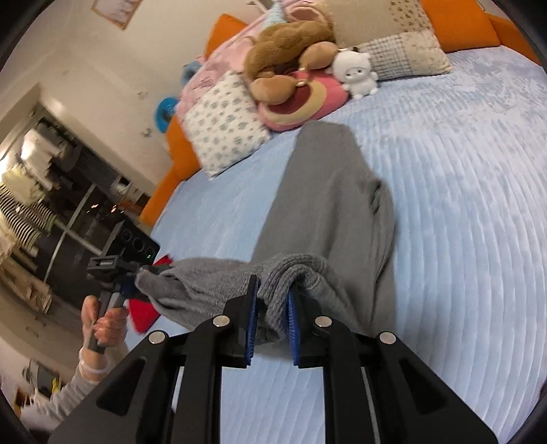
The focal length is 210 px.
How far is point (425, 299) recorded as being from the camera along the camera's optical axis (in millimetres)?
185

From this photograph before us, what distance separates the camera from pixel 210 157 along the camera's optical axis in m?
0.870

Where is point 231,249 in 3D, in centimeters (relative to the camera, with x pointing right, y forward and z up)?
(-10.7, 52.1, -5.4)

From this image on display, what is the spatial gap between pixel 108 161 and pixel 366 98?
195.0 centimetres

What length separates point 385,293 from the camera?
0.682ft

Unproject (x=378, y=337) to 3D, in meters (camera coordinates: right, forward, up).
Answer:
(0.039, 0.064, -0.041)

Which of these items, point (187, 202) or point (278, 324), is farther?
point (187, 202)

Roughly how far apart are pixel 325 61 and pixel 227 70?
48.1cm

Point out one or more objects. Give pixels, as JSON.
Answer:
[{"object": "bed", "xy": [462, 205]}]

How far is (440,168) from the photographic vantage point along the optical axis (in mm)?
245

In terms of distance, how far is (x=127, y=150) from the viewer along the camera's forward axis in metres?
1.306

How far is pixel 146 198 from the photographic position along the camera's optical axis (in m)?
1.872

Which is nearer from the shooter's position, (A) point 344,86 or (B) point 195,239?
(A) point 344,86

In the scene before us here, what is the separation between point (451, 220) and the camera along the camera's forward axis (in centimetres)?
20.2

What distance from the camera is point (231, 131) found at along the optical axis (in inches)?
29.85

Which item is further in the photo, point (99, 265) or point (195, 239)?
point (195, 239)

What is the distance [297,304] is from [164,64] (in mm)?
1639

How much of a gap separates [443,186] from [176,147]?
136.9cm
